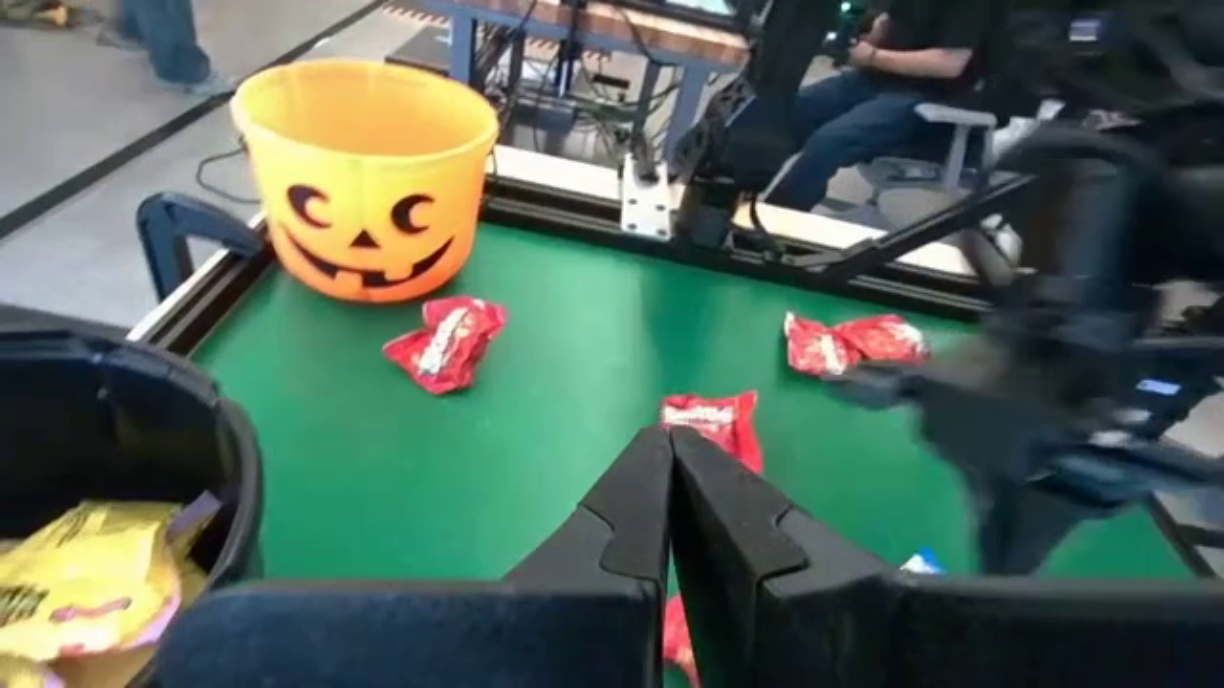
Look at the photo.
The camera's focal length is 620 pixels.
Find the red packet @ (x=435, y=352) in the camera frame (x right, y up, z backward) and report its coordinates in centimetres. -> (-12.5, -0.2, -42.7)
